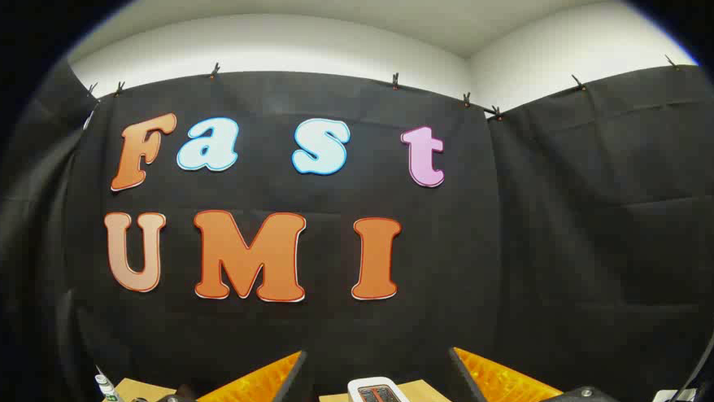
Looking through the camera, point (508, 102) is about 146.2 centimeters away.
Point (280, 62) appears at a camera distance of 145.7 centimeters.
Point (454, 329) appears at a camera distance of 84.8 centimeters.
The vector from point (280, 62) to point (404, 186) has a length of 129.9 centimeters.
